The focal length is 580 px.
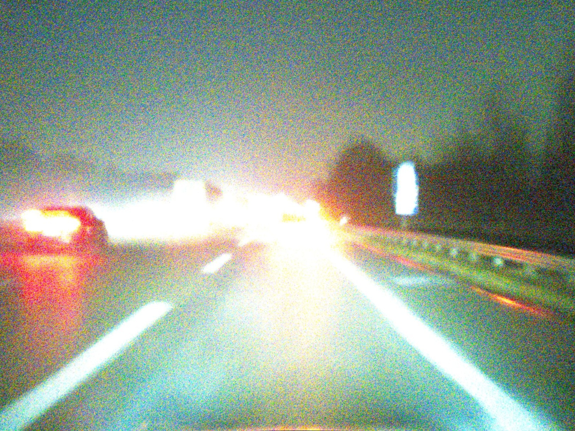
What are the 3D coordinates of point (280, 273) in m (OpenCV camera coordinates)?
(-0.18, 1.41, 14.74)

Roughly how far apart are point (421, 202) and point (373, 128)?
4.69m

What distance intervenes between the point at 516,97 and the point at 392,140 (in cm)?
894

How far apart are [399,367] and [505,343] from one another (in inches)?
70.2

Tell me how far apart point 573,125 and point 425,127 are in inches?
639

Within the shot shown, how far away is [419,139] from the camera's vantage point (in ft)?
104

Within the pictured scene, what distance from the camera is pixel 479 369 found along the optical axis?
5.84 metres

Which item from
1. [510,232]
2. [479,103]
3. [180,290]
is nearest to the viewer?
[180,290]

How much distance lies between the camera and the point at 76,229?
62.5 ft

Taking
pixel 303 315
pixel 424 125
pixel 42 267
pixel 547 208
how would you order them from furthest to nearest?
pixel 424 125 → pixel 547 208 → pixel 42 267 → pixel 303 315

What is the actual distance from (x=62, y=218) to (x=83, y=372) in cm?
1438

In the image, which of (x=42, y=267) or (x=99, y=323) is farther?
(x=42, y=267)

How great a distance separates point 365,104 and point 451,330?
2525cm

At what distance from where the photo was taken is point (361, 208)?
3236 cm

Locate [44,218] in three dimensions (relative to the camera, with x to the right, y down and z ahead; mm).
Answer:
(-7748, 79, 18670)

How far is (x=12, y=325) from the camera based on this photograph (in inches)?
310

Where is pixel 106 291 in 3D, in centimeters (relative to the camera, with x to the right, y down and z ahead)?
(-337, 136, 1090)

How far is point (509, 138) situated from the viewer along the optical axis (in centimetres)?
2273

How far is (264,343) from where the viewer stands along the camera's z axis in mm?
6923

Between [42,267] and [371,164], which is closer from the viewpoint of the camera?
[42,267]

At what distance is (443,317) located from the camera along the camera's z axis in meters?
8.65

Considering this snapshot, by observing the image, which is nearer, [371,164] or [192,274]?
[192,274]

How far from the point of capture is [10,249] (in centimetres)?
1856
